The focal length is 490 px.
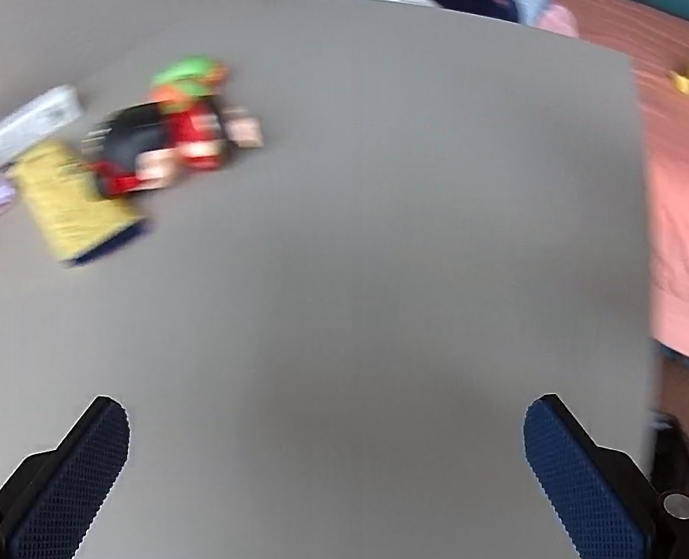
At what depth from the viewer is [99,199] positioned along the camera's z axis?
241 mm

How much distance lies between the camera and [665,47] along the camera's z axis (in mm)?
1129

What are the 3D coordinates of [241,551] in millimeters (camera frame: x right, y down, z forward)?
(-36, 96, 150)

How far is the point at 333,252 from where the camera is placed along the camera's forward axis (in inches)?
9.49

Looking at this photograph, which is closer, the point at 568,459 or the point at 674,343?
the point at 568,459

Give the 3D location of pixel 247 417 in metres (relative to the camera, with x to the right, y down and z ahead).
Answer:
(-0.038, 0.055, 0.186)

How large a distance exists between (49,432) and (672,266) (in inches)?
40.47

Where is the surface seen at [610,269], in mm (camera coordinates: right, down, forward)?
(139, -5, 229)

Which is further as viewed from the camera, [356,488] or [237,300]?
[237,300]

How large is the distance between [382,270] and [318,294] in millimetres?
33

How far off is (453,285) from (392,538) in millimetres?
119

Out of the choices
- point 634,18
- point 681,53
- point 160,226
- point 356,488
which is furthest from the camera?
point 634,18

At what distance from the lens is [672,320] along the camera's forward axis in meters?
0.90

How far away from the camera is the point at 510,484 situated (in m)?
0.16

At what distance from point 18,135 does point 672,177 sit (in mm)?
980

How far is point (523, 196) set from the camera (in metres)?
0.27

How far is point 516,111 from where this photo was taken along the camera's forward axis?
1.071 feet

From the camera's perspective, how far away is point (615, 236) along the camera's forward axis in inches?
9.61

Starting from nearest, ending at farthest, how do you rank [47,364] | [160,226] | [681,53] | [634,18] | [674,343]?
[47,364] → [160,226] → [674,343] → [681,53] → [634,18]

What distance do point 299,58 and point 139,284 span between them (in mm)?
261

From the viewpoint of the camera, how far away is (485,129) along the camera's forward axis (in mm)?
311

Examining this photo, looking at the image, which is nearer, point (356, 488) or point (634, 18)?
point (356, 488)

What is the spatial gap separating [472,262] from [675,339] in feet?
3.26
